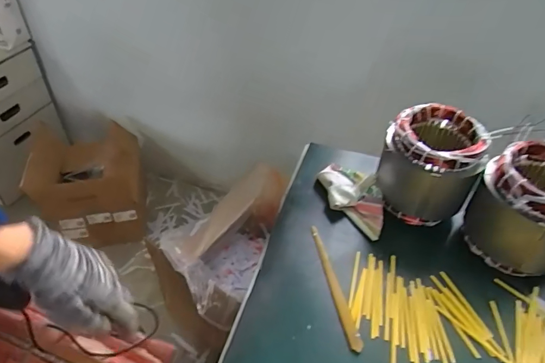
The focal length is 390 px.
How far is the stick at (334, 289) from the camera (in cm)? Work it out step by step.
Edge pixels: (311, 228), (359, 352)
Physical size ≈ 20.3 cm
Apparent size = √((359 - 311)² + (352 - 228)²) = 133 px
Depth = focal length × physical size / apparent size = 390 × 20.3 / 133 = 59.5 cm
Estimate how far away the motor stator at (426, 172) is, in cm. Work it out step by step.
Edge pixels: (431, 103), (431, 226)
Physical size ≈ 21.3 cm
Apparent size = 226 - 103 = 123 px
Depth = focal length × physical size / apparent size = 390 × 21.3 / 123 = 67.5 cm
